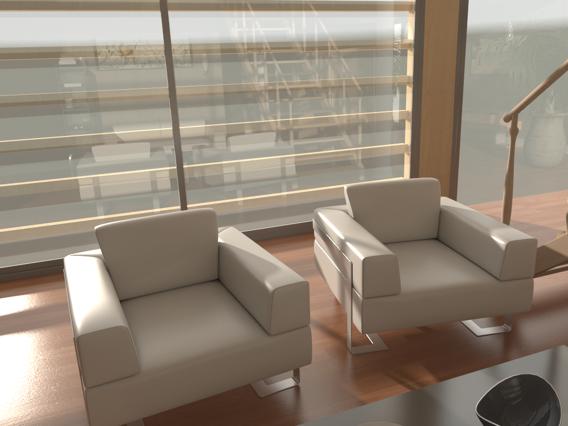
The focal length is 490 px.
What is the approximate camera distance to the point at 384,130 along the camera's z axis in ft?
14.4

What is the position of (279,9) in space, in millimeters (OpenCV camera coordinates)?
(-36, -1575, 3800)

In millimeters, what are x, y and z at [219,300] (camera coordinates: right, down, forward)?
(-292, 398, 2239)

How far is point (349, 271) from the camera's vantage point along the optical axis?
2.37 meters

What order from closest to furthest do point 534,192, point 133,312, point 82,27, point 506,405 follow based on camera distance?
point 506,405, point 133,312, point 82,27, point 534,192

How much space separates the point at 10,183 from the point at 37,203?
0.72 ft

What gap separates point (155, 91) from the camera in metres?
3.65

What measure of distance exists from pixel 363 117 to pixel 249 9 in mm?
1320

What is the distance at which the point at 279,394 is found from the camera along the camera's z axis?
86.8 inches

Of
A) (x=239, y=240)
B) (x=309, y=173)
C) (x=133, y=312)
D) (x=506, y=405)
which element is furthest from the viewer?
(x=309, y=173)

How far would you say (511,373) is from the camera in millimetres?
1794

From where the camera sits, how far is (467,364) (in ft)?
7.76

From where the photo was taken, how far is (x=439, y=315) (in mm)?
2346

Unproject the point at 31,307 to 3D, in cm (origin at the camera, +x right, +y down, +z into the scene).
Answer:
(-161, 61, 315)

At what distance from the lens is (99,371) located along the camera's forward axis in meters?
1.68

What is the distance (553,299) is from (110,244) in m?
2.55

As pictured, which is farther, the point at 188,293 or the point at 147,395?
the point at 188,293

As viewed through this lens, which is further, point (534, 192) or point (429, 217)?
point (534, 192)

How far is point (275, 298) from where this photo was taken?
1928 mm

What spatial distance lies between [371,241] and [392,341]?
593 millimetres

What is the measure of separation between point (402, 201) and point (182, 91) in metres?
1.88

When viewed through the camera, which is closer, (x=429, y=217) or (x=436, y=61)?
(x=429, y=217)

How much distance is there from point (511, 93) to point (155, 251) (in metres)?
4.01
